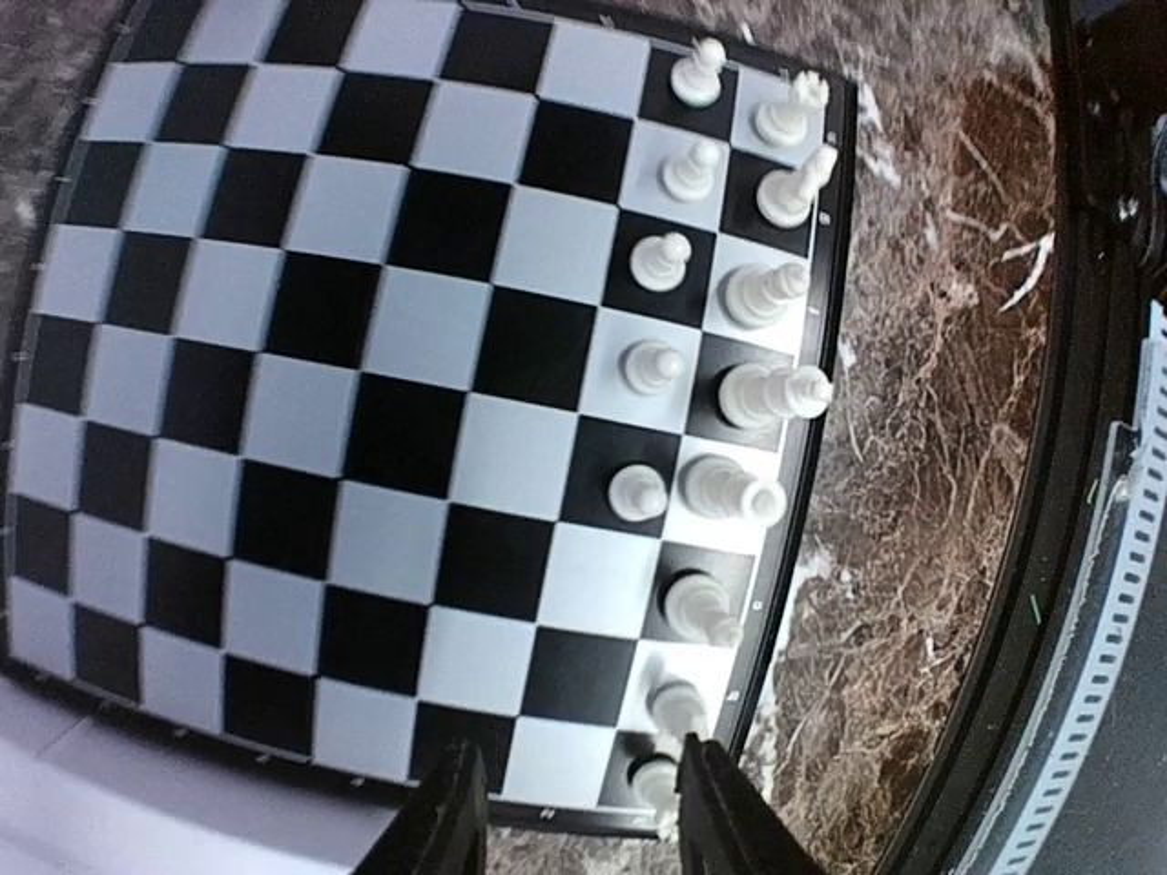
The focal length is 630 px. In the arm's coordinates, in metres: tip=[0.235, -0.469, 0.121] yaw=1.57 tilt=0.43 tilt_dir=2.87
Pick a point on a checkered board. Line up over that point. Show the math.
Checkered board: at (325, 418)
Spot straight below the gripper: (545, 622)
Gap right in the image ≈ -0.063 m
Gap up in the image ≈ 0.061 m
Image right, in the arm's axes = (cos(yaw), sin(yaw)) = (cos(1.57), sin(1.57)) = (0.001, 1.000)
Image up, in the arm's axes = (-sin(yaw), cos(yaw)) = (-1.000, 0.001)
Move = gap right * image right + gap up * image up = -0.063 * (0.001, 1.000) + 0.061 * (-1.000, 0.001) = (-0.061, -0.063) m
New position = tip + move = (0.235, -0.469) + (-0.061, -0.063) = (0.174, -0.532) m
Distance to move = sqrt((-0.061)^2 + (-0.063)^2) = 0.088 m
Already lined up (within 0.02 m)? 0.088 >= 0.02, so no
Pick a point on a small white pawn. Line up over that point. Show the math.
Small white pawn: at (695, 77)
Spot straight below the gripper: (545, 622)
Gap right in the image ≈ 0.049 m
Gap up in the image ≈ 0.166 m
Image right, in the arm's axes = (cos(yaw), sin(yaw)) = (cos(1.57), sin(1.57)) = (0.001, 1.000)
Image up, in the arm's axes = (-sin(yaw), cos(yaw)) = (-1.000, 0.001)
Move = gap right * image right + gap up * image up = 0.049 * (0.001, 1.000) + 0.166 * (-1.000, 0.001) = (-0.166, 0.049) m
New position = tip + move = (0.235, -0.469) + (-0.166, 0.049) = (0.069, -0.420) m
Distance to move = sqrt((-0.166)^2 + 0.049^2) = 0.173 m
Already lined up (within 0.02 m)? 0.173 >= 0.02, so no
